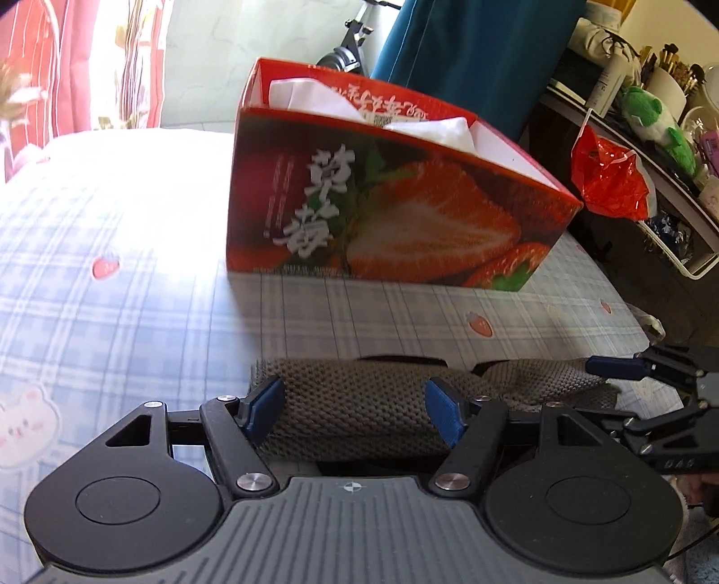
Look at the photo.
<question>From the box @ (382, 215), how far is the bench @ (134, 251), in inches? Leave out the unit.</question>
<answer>7.9</answer>
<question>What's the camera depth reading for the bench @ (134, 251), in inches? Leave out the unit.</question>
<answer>9.0</answer>
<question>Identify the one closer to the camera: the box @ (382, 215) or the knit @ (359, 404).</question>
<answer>knit</answer>
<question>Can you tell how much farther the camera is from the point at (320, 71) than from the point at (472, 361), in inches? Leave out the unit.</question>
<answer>2.5</answer>
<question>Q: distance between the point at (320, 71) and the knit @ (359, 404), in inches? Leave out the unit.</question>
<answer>14.3</answer>
